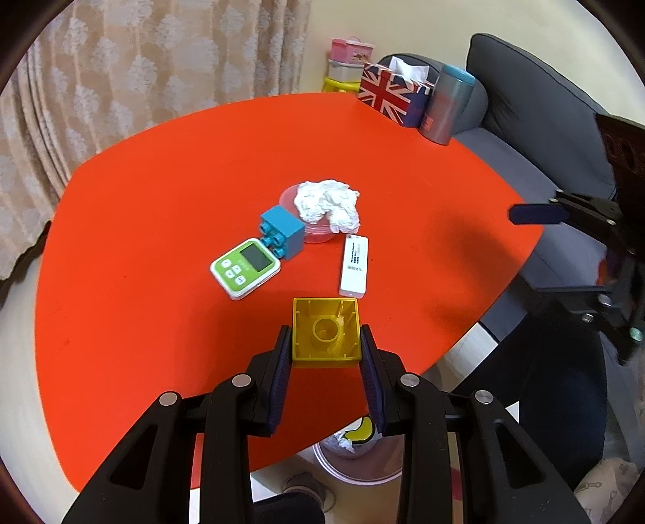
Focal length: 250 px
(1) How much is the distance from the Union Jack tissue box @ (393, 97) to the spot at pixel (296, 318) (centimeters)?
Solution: 47.3 centimeters
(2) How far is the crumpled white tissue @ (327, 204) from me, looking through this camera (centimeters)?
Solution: 18.0 centimeters
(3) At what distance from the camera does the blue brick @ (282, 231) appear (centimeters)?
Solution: 17.8 centimeters
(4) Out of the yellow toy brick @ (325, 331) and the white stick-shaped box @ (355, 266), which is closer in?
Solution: the yellow toy brick
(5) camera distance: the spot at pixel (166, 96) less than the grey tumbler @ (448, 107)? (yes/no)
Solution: no
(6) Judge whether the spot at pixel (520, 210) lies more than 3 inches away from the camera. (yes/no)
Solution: yes
